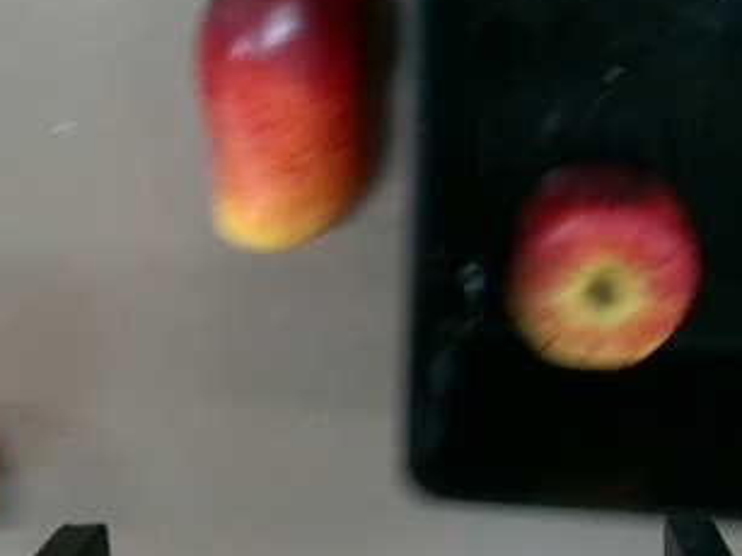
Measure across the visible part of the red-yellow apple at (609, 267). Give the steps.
Physical size ≈ 6.5 cm
Edge pixels: (511, 267), (699, 267)
Apparent size = 699 - 511 = 188 px
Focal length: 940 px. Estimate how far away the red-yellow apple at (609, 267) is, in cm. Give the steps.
Distance = focal length · physical size / apparent size = 940 · 6.5 / 188 = 32.5 cm
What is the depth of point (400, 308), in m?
0.401
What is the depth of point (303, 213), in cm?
33.7
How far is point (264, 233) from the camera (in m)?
0.343
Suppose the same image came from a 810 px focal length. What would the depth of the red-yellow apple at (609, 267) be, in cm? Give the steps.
Distance = focal length · physical size / apparent size = 810 · 6.5 / 188 = 28.0 cm
